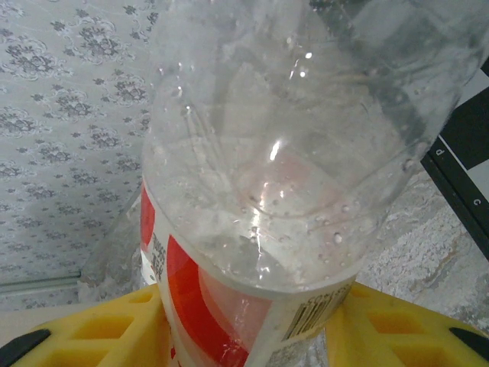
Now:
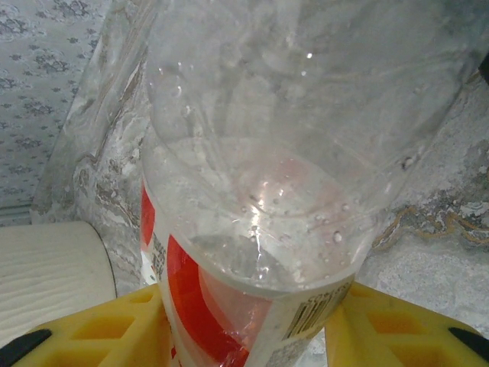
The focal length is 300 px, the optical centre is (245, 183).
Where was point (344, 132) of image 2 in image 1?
[385, 254]
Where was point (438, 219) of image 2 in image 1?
hidden
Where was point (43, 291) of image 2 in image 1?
out of view
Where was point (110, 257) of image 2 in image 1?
hidden
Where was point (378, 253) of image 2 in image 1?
hidden
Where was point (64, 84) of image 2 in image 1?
[133, 178]
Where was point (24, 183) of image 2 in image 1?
[77, 257]
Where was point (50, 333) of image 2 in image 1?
on the gripper
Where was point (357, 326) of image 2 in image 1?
on the gripper
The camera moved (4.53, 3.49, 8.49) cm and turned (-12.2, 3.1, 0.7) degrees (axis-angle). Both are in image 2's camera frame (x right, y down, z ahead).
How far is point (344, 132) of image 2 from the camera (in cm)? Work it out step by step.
In image 1: (385, 254)
Lens distortion: small
Corrected for the turn = (385, 254) rotated by (12.2, -3.1, -0.7) degrees = (363, 186)
Shift in y = 186 - 132 = 54 px
Pixels from centre = 186 - 183 = 3 px
Depth = (focal length · move down - pixels from centre · move ahead) / shift = (300 · 3.49 - 3 · 8.49) / 54 = (1047 - 25.47) / 54 = 1021.53 / 54 = 18.9 cm
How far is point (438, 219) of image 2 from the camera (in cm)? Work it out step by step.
In image 1: hidden, so can't triangulate
Depth by eye ≈ 15.7 cm
